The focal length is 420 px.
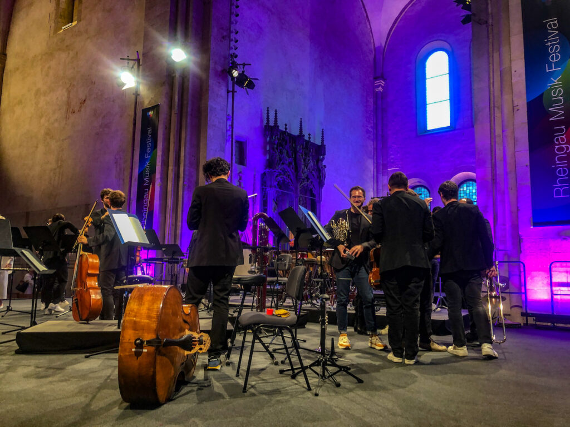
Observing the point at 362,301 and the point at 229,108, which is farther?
the point at 229,108

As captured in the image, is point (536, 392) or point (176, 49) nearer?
point (536, 392)

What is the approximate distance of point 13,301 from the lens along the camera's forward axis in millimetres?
9766

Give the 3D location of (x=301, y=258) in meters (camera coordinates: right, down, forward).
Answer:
(0.38, 1.04, 9.73)

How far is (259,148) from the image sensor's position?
13031 millimetres

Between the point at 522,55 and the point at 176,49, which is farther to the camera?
the point at 176,49

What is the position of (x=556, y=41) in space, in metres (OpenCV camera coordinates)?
(4.55, -2.88, 6.97)

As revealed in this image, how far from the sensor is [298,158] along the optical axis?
554 inches

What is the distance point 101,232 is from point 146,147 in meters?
6.56

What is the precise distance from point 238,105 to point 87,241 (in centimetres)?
819

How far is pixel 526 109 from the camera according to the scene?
7168mm

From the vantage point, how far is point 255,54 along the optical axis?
13094mm

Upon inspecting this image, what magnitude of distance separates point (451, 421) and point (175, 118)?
384 inches

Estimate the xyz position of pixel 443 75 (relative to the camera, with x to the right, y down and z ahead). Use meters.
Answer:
(6.64, -5.76, 17.44)

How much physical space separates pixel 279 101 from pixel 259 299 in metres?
9.33

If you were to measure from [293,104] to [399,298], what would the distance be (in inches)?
454

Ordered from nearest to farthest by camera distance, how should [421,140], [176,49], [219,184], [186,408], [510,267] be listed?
[186,408]
[219,184]
[510,267]
[176,49]
[421,140]

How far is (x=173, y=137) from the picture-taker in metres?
10.7

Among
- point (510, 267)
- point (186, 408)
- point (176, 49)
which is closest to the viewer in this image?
point (186, 408)

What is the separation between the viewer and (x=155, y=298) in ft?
8.93

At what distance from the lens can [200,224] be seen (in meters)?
3.92

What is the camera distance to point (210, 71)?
10.9 meters

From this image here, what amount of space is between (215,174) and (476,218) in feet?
9.47
